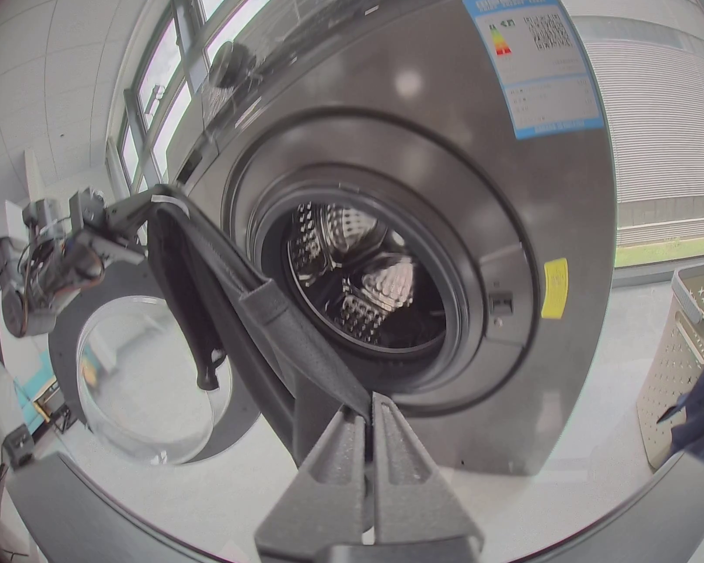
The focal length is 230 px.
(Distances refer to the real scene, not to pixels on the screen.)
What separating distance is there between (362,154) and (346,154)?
0.02 m

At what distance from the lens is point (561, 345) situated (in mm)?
161

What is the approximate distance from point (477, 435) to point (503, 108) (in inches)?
16.47

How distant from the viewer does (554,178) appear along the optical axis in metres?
0.11

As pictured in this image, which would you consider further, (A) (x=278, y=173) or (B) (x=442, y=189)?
(A) (x=278, y=173)

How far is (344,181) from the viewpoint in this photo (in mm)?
202

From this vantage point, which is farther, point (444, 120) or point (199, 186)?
point (199, 186)

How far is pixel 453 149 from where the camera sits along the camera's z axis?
14.0 cm

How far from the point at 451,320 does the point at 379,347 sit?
223mm

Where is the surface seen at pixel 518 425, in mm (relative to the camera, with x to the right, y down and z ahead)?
(231, 205, 238)

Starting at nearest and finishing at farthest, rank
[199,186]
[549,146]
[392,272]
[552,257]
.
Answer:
[549,146], [552,257], [199,186], [392,272]

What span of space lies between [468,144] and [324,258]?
0.56 meters

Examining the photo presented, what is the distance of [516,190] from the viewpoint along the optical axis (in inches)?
5.11

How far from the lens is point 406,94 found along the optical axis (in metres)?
0.13

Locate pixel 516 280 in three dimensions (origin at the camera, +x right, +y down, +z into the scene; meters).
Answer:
(0.139, 0.000, 0.164)

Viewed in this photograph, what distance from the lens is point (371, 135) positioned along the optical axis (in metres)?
0.17

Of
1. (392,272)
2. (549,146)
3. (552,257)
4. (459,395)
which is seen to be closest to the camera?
(549,146)

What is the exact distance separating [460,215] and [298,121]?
0.567 ft

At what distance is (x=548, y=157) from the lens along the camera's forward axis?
10.7 centimetres

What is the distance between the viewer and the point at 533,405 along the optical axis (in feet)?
0.69

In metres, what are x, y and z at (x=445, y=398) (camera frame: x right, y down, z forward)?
(0.132, 0.168, 0.286)

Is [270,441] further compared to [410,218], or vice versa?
[270,441]

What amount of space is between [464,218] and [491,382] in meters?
0.20
